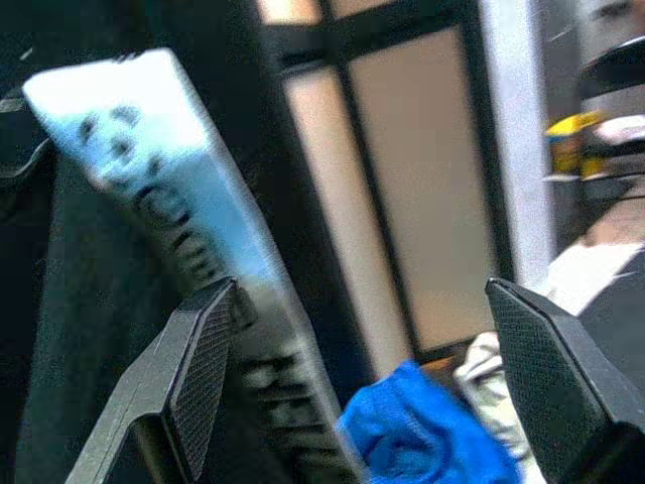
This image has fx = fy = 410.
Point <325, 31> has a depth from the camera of eighty-six centimetres.
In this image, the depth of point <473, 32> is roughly ninety centimetres.
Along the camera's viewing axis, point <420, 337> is one hundred ten centimetres out.
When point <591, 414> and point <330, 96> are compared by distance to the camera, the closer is point <591, 414>.
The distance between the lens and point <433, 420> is forty centimetres.
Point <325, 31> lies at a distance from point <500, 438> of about eighty centimetres.
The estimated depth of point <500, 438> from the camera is forty centimetres.
